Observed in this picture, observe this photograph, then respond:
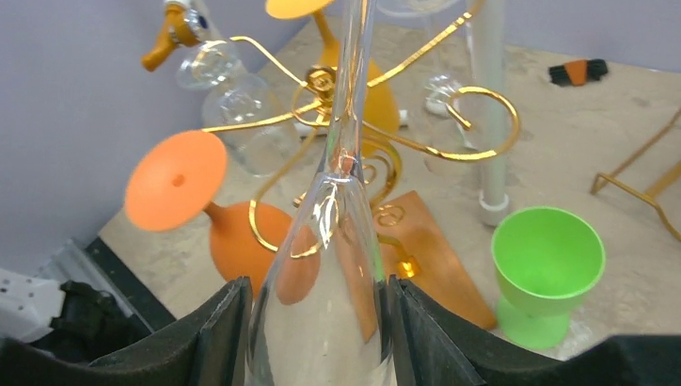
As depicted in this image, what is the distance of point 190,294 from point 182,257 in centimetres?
7.6

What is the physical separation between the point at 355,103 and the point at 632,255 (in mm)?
488

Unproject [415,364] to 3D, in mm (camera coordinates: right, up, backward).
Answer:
(17, -40, -94)

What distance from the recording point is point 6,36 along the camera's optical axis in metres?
0.593

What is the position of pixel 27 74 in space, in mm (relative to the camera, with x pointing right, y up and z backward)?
(-496, 187, -628)

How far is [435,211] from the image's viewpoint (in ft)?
1.905

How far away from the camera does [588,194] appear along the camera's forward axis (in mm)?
528

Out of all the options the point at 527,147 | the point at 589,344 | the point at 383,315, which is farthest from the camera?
the point at 527,147

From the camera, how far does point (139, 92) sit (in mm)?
768

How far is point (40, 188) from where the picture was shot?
698 mm

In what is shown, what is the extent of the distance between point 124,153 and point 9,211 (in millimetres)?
211

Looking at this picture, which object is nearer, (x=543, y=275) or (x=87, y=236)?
(x=543, y=275)

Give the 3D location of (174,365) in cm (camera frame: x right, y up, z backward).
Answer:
(-2.6, -2.7, -6.2)

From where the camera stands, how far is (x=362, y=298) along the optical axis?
0.125 m

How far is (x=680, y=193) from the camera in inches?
19.46

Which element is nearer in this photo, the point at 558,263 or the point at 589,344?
the point at 558,263

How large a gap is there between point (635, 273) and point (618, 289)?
2.7 cm

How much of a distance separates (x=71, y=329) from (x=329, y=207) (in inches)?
19.88

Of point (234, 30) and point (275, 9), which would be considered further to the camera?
point (234, 30)

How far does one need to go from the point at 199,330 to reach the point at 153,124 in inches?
32.31

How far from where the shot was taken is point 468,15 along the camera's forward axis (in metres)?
0.284

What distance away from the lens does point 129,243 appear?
73.1 cm

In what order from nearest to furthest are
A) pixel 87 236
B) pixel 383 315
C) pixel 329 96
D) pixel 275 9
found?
pixel 383 315
pixel 329 96
pixel 275 9
pixel 87 236
